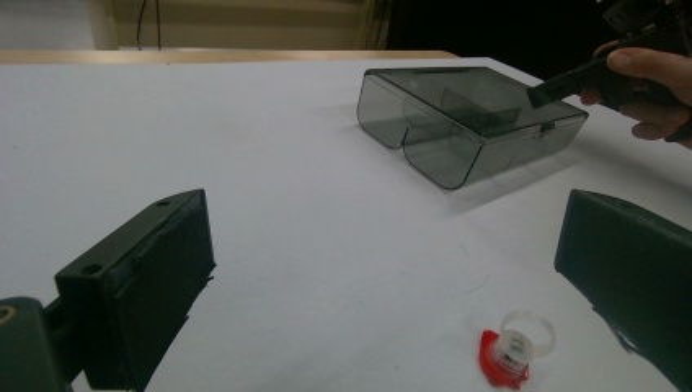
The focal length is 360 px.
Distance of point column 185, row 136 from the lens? 24.9 centimeters.
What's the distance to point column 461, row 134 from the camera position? 23.5 centimeters.
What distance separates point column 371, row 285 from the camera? 17.6 centimeters.
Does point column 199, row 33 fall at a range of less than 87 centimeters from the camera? Nope.
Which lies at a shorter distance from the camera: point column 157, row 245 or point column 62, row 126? Point column 157, row 245.
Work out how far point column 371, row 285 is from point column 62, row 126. 22.1 centimeters.
